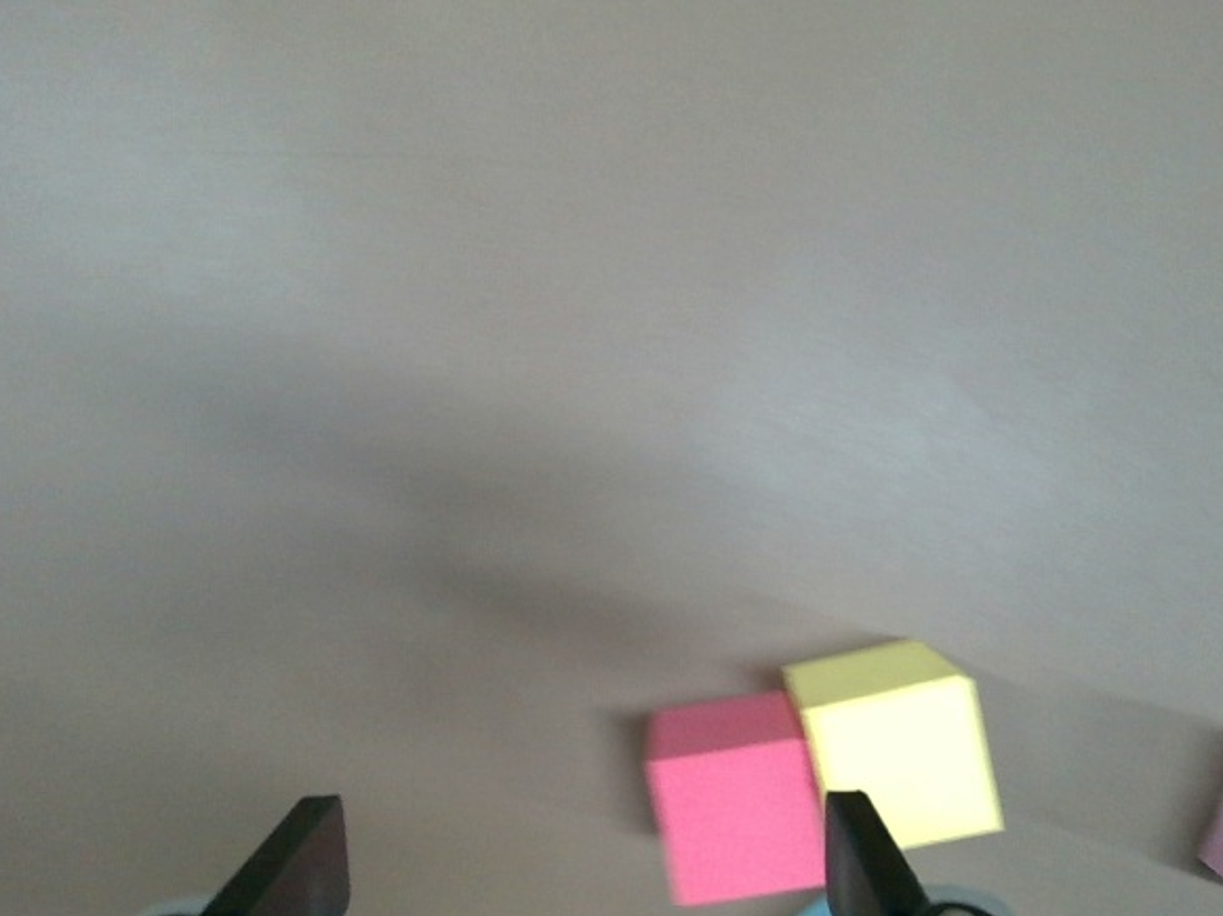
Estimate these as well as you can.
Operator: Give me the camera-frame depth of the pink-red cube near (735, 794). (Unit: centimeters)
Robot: It's about 31.1 centimeters away.
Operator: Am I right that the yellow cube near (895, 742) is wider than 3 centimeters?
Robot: Yes
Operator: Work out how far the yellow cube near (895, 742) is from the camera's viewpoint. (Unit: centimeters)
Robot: 30.4 centimeters, roughly.
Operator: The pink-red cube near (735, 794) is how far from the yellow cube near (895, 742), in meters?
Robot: That's roughly 0.063 meters.
